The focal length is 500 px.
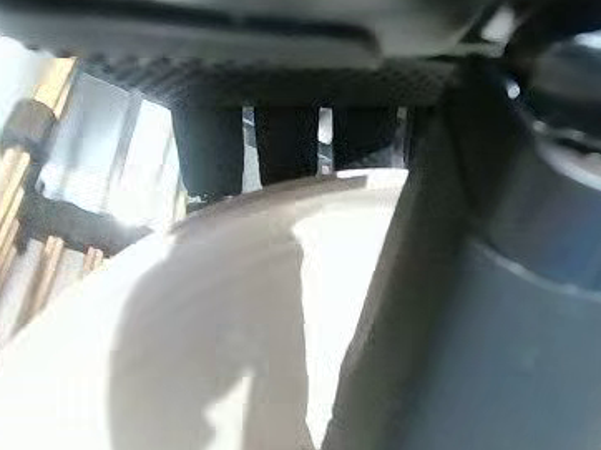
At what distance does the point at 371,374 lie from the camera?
0.207 feet

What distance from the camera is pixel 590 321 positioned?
4.7 centimetres

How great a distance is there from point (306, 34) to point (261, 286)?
0.07 m

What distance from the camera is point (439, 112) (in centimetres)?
6.0

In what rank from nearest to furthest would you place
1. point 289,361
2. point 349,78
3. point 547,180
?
point 547,180
point 349,78
point 289,361

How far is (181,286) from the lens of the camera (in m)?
0.11

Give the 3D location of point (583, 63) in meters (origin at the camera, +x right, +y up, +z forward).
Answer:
(0.028, 0.016, 0.049)

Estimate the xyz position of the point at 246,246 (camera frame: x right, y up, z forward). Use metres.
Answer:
(-0.011, -0.005, 0.107)

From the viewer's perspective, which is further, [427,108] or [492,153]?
[427,108]

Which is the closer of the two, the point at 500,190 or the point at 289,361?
the point at 500,190

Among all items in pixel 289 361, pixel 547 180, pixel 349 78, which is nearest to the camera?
pixel 547 180

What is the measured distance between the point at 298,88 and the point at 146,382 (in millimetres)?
73

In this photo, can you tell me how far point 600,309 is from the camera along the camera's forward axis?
47 millimetres

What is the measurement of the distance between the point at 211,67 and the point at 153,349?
65 millimetres

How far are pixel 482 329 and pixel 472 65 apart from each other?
0.03m

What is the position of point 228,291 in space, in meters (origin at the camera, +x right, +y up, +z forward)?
(-0.016, -0.015, 0.110)

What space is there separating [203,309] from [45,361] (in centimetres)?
3.1

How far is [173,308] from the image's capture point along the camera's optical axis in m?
0.11

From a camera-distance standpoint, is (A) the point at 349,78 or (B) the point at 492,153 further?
(A) the point at 349,78

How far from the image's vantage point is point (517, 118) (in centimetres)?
4.7

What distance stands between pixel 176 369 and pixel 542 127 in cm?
9.4

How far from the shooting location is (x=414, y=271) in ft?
0.18

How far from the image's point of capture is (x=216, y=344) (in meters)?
0.11
